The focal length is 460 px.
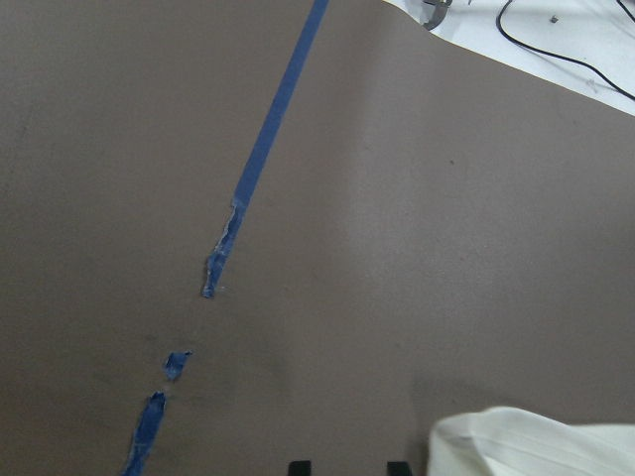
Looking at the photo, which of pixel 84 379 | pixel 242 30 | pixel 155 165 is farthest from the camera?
pixel 242 30

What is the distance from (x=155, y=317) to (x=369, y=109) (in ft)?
0.64

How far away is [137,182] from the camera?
0.25 metres

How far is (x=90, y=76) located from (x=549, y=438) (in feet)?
1.08

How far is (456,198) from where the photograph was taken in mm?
298

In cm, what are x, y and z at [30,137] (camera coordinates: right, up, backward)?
(-15.6, 5.6, -24.9)

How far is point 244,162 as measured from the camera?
0.27 meters

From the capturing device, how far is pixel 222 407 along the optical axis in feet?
0.70

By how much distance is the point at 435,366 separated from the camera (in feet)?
0.81

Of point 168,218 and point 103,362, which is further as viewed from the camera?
point 168,218

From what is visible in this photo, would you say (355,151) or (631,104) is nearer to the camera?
(355,151)

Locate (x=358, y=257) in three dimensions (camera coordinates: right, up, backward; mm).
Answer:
(23, -10, -264)

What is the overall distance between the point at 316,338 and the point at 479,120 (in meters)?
0.21

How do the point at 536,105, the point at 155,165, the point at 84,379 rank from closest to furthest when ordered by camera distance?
1. the point at 84,379
2. the point at 155,165
3. the point at 536,105

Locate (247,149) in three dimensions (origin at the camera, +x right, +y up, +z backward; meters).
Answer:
(-0.042, 0.055, -0.278)

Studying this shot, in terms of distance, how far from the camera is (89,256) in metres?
0.23

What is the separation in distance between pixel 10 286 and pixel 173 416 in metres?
0.10

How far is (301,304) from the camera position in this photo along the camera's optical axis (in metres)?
0.24

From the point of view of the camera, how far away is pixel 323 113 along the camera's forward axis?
304 millimetres

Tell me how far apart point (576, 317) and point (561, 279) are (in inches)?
0.99

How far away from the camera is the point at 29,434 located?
0.627 ft

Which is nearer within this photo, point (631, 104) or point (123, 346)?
point (123, 346)

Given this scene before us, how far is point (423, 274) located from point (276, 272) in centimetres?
8.6
